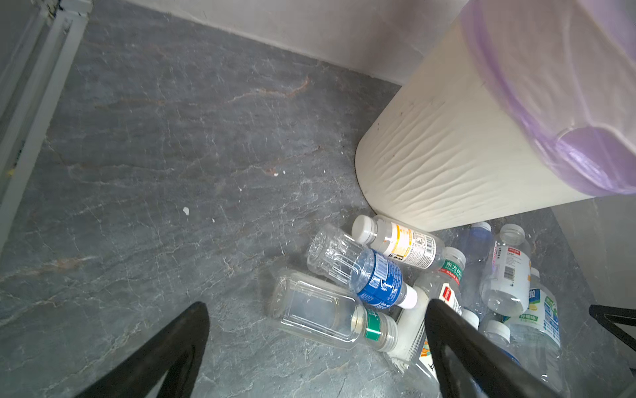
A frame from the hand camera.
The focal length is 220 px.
Which item is farther from the fingertips of the robot's gripper, the blue-labelled bottle at x=375, y=279 or the orange-labelled bottle at x=399, y=244?
A: the orange-labelled bottle B: the blue-labelled bottle
A: the orange-labelled bottle
If the robot's other arm moved the bin at x=447, y=165 into line with this gripper, toward which side of the image would it move it?
A: left B: right
A: left
What vertical direction in the picture is the orange-labelled bottle at x=399, y=244 from the bin at x=447, y=165, up or down?
A: up B: down
B: down
